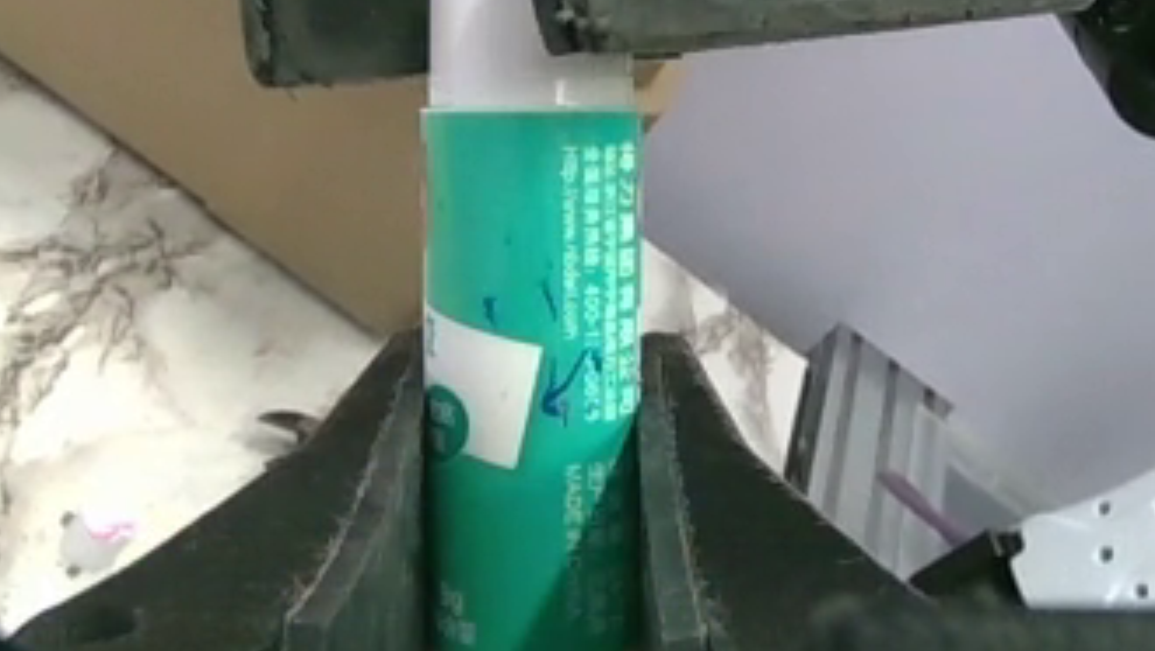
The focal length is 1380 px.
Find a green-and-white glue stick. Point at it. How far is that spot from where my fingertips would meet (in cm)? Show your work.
Where the fingertips would meet: at (544, 366), depth ≈ 14.9 cm
Green-and-white glue stick: at (530, 131), depth ≈ 11.3 cm
Ahead = object depth − fingertip depth = 11.3 − 14.9 = -3.6 cm
Right of the fingertips ≈ 0.0 cm
Down from the fingertips ≈ -2.4 cm
Total distance = √(ahead² + right² + down²) = √((-3.6)² + 0.0² + (-2.4)²) = 4.3 cm
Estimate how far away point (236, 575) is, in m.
0.08
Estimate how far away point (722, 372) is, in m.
0.77
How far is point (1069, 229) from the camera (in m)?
0.79
